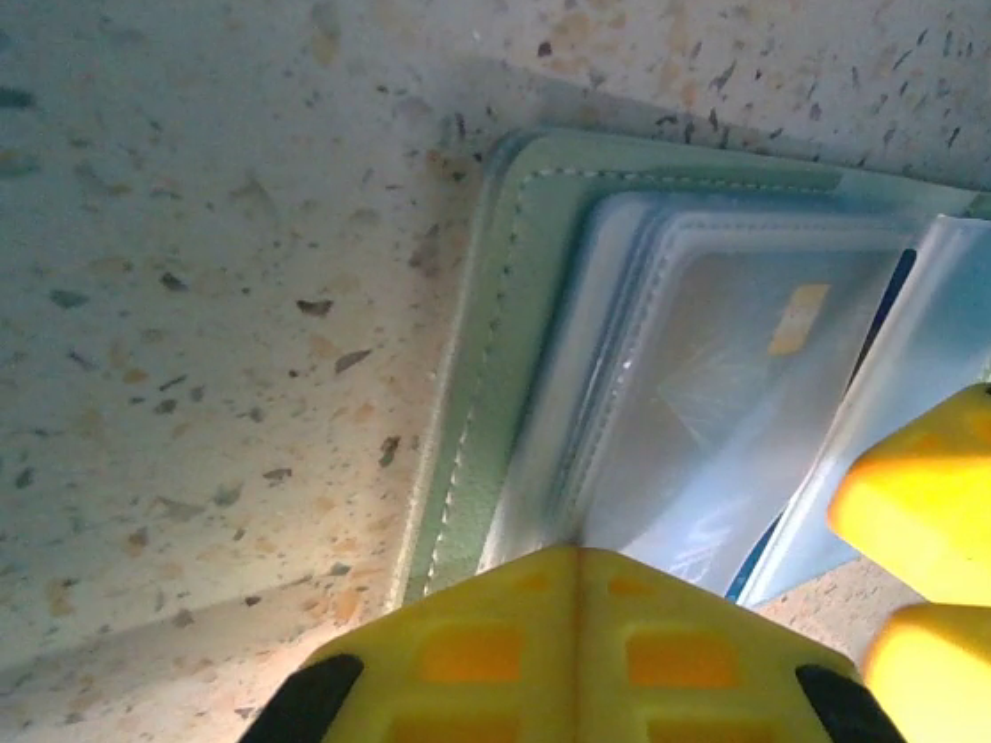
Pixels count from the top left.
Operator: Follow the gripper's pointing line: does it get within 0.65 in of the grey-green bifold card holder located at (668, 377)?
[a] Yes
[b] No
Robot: b
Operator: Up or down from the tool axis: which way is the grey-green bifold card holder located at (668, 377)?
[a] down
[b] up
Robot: b
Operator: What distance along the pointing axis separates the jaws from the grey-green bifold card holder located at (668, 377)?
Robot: 0.3 in
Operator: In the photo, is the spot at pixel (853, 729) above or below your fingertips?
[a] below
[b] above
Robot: a
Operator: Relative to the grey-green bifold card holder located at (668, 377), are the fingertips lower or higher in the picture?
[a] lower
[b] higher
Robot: a
